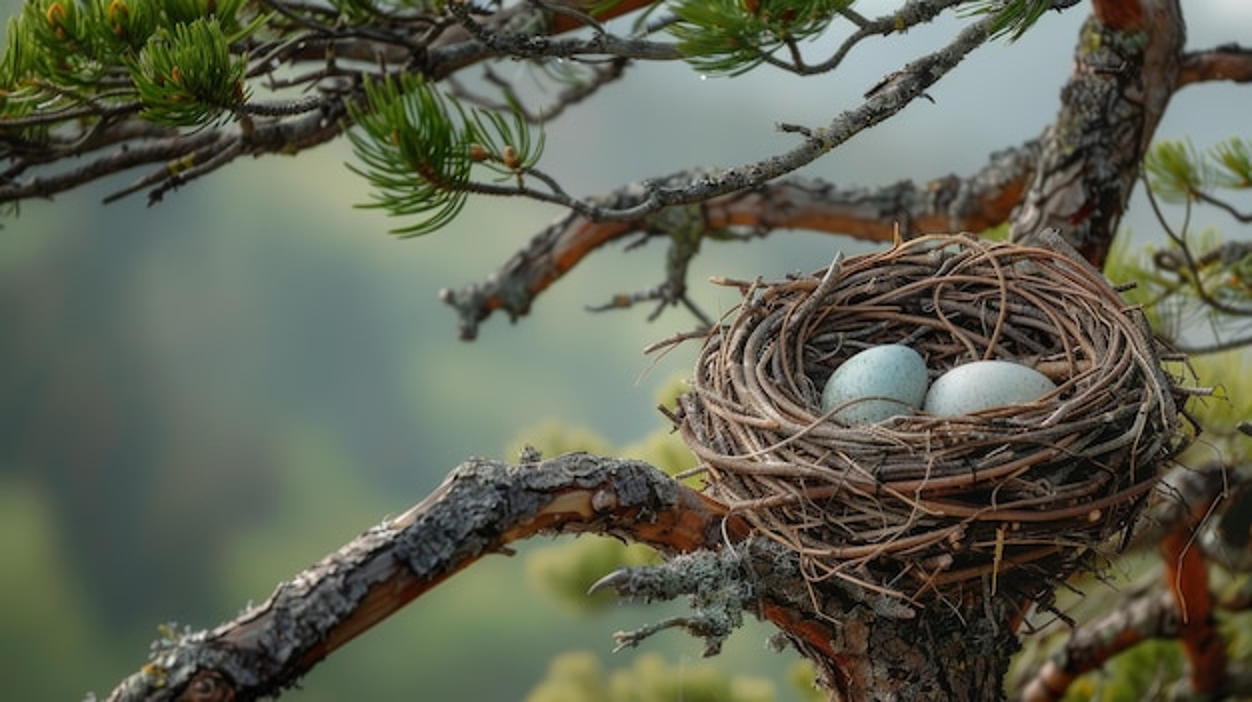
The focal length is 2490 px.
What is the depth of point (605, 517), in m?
0.55
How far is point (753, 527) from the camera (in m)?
0.58
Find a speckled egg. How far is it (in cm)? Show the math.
Location: (985, 389)
Endpoints: (927, 397), (1051, 381)
Apparent span = sqrt((1051 - 927)^2 + (397 - 381)^2) = 125 px
Real span ≈ 3.1 cm
Distance = focal length * real span / apparent span = 2490 * 3.1 / 125 = 61.8 cm
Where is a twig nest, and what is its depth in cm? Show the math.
Location: (921, 459)
Endpoints: (677, 419), (1177, 419)
Apparent span = 1177 - 677 = 500 px
Real span ≈ 11.7 cm
Distance = focal length * real span / apparent span = 2490 * 11.7 / 500 = 58.3 cm
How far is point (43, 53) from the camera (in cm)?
60.7
